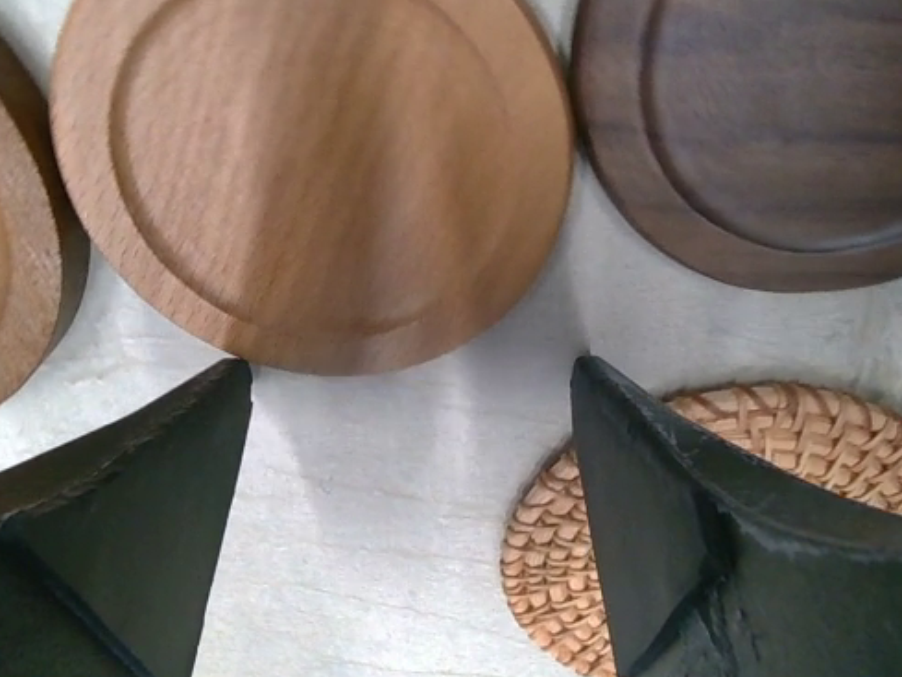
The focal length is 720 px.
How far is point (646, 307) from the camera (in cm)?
14.3
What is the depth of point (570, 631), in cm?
18.3
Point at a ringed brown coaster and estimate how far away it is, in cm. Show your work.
Position in the image: (312, 118)
Endpoints: (75, 5), (552, 244)
Span in pixels = √((552 − 75)² + (244 − 5)²) = 534 px
Physical span ≈ 8.7 cm
Depth = focal length × physical span ÷ span in pixels = 720 × 8.7 ÷ 534 = 11.7 cm
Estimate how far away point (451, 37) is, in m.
0.113
